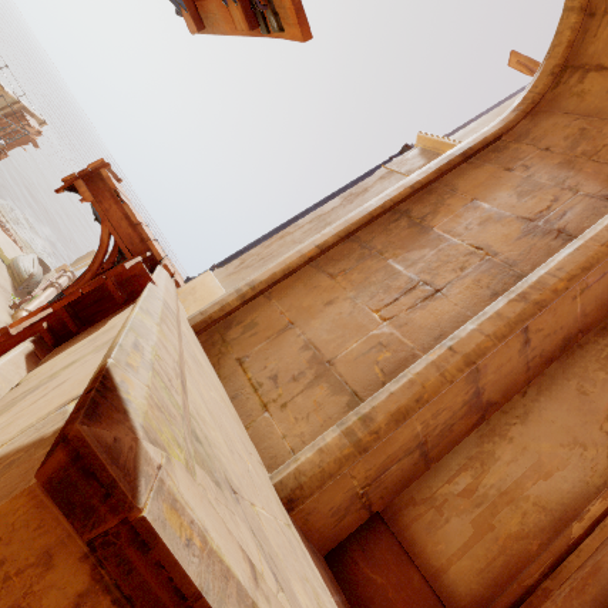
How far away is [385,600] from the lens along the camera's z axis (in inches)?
145

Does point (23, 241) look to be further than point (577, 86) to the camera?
Yes

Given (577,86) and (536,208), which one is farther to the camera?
(577,86)

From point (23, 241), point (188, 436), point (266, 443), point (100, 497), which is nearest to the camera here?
point (100, 497)

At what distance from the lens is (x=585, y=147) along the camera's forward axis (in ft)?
17.4

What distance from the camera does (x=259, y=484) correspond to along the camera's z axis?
9.74 feet

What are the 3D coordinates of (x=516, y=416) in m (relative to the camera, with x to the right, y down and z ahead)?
(1.94, 0.99, 4.29)

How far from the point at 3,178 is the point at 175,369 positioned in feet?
187

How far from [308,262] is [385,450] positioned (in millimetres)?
2541

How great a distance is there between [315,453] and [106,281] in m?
2.07

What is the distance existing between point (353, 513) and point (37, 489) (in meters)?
3.42

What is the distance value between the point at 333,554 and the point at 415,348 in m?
1.80

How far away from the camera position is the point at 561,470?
12.7 ft

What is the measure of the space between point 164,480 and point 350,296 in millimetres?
3993

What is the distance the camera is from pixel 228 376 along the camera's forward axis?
4.76 meters

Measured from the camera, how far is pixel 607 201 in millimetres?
4604

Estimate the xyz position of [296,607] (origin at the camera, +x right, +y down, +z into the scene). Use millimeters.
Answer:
(-23, 1132, 1909)

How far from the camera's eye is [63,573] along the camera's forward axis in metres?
0.99

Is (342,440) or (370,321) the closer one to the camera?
(342,440)

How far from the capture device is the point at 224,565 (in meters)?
1.14

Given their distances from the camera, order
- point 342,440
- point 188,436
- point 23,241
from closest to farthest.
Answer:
1. point 188,436
2. point 342,440
3. point 23,241

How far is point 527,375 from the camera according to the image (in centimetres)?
436

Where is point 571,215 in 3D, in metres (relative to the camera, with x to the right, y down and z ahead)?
(2.82, -0.95, 4.64)
